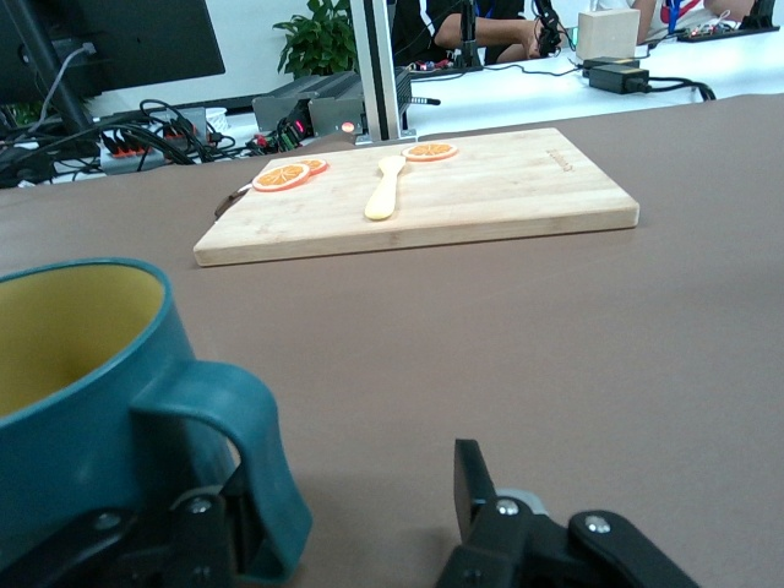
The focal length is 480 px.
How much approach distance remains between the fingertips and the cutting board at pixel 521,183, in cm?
About 24.4 cm.
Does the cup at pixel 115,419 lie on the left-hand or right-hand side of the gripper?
Left, I think.
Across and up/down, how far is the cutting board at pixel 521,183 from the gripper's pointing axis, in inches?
Shift 4.5 in to the right and 5.4 in up.
